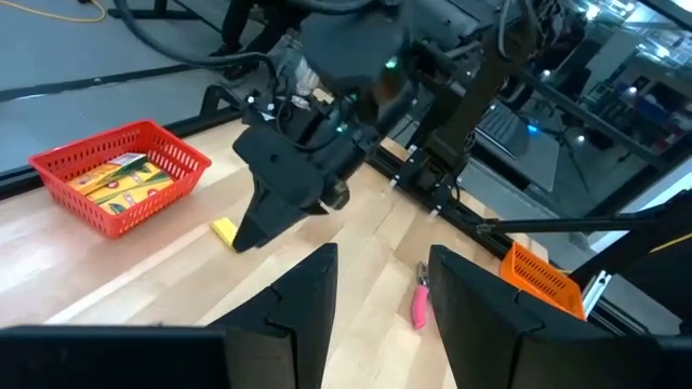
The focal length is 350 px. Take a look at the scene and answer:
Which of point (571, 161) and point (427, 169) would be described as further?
point (571, 161)

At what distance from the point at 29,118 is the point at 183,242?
1.716 m

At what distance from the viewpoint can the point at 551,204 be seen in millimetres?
3386

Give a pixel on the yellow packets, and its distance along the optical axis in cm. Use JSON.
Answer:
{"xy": [111, 177], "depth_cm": 41.4}

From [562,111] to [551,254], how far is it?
4.648 ft

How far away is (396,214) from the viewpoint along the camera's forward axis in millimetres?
696

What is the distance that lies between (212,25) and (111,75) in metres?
1.457

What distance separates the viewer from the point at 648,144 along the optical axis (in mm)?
3143

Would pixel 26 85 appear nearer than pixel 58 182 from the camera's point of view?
No

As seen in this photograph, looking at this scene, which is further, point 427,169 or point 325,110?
point 427,169

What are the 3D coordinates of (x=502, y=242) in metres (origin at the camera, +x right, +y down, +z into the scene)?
(0.335, 0.097, 0.763)

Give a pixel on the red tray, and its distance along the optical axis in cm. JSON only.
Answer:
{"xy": [162, 199], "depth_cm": 42.3}

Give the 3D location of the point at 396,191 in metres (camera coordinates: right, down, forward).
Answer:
(0.102, -0.014, 0.758)

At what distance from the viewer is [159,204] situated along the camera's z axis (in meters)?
0.431

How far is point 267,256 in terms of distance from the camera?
0.478 m

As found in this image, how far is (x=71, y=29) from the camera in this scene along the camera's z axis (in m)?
2.156

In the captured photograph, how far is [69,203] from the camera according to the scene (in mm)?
379

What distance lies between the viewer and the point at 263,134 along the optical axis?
9.36 inches

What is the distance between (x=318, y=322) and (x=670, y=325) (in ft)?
13.558
